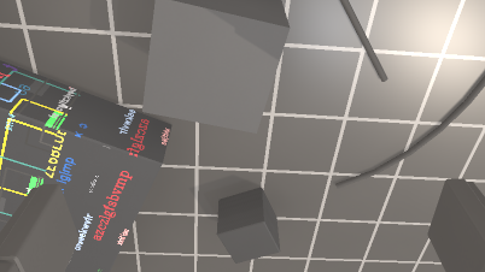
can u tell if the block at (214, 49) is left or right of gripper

left

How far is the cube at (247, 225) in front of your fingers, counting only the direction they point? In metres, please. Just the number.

0.081

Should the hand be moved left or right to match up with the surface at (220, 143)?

left

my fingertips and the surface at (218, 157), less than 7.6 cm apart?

Nope

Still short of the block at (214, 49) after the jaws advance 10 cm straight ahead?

Nope

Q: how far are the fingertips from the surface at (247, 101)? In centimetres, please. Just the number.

6.0

